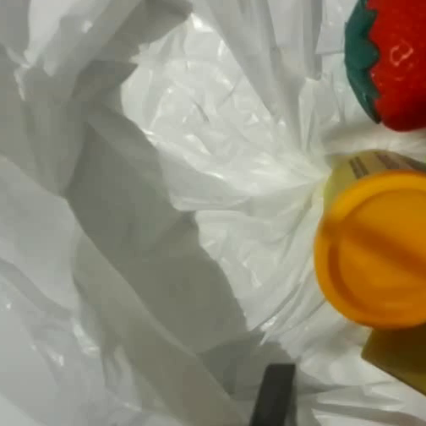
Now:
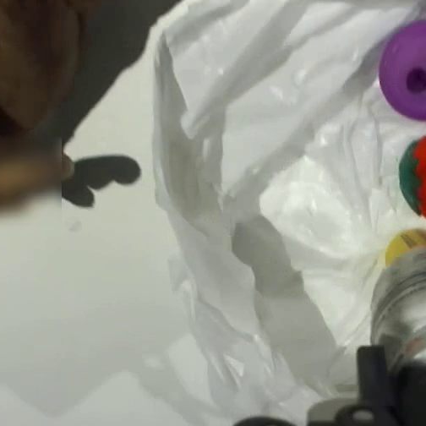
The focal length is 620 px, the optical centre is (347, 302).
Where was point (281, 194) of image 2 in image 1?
[156, 82]
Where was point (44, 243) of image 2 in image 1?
out of view
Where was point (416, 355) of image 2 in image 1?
moved
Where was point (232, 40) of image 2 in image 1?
out of view
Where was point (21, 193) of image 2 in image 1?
out of view
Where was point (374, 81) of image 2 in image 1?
out of view
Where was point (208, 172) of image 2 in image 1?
out of view
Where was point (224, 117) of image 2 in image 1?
out of view
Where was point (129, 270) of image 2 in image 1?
out of view
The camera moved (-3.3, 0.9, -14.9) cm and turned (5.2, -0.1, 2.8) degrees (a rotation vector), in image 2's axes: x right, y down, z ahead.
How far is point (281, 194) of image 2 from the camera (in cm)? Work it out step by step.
In image 1: (156, 82)
Lens distortion: small
Without the rotation = (156, 82) rotated by (-5.2, 0.1, -2.8) degrees = (153, 153)
Parallax in x = 153 − 281 = -128 px
Pixels from centre = 153 − 347 = -194 px
Depth = (focal length × move right − pixels from centre × move ahead) / parallax = (620 × (-3.3) − (-194) × (-14.9)) / (-128) = (-2046 − 2890.6) / (-128) = -4936.6 / (-128) = 38.6 cm
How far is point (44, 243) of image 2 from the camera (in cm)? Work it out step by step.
In image 1: out of view, so can't triangulate
Depth by eye ≈ 42.2 cm
